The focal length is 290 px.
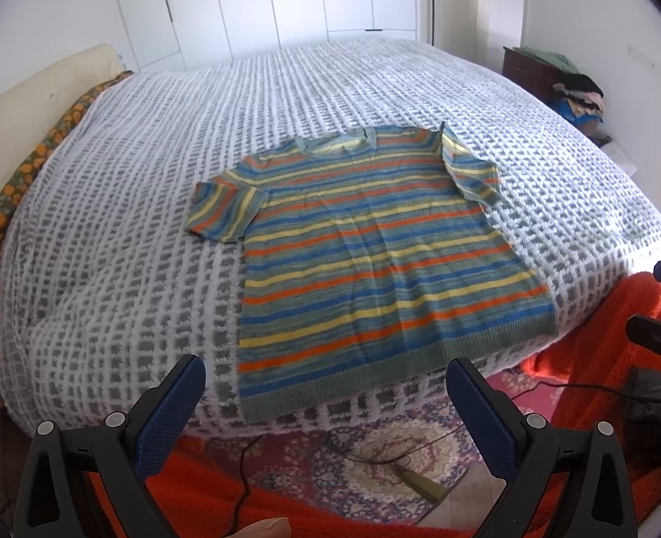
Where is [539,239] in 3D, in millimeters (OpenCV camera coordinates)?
(294, -43, 325)

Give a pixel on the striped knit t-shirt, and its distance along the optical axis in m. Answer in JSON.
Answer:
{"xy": [374, 270], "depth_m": 0.325}

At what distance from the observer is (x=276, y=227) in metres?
0.393

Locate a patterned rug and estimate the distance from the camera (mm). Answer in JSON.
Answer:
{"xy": [388, 453], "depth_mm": 570}

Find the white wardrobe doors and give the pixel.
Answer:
[299, 2]

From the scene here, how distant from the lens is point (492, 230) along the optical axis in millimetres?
337

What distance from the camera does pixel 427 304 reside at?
28.7 centimetres

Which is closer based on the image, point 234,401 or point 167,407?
point 167,407

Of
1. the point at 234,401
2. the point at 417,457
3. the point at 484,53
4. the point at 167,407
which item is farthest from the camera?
the point at 484,53

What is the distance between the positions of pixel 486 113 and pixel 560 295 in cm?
51.8

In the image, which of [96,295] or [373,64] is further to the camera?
[373,64]

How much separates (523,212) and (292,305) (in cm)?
35.8

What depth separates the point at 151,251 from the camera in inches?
15.60

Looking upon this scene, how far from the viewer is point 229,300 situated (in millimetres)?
325

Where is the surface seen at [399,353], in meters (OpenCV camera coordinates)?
(0.067, 0.081, 0.265)

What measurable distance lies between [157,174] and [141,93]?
0.692 metres

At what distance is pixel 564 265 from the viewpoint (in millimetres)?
291

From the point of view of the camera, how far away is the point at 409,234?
35.3 centimetres

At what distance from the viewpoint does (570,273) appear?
0.923 ft

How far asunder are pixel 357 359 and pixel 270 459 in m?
0.502
